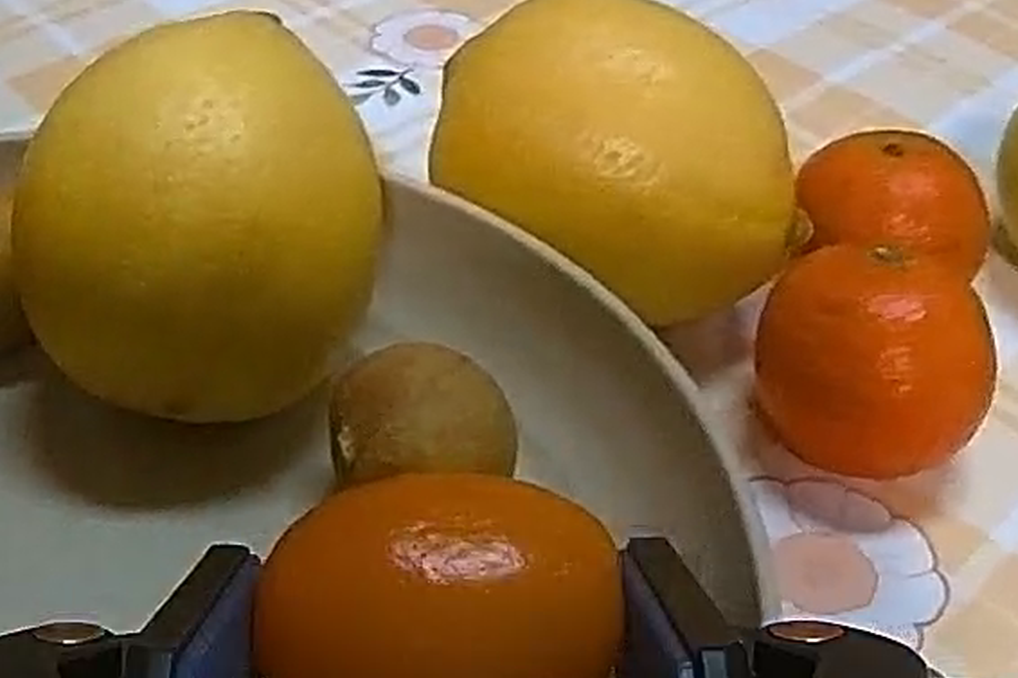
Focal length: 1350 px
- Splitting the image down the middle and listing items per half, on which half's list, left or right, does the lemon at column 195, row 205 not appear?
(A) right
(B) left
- A
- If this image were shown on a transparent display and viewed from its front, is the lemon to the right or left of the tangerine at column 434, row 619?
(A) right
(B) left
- B
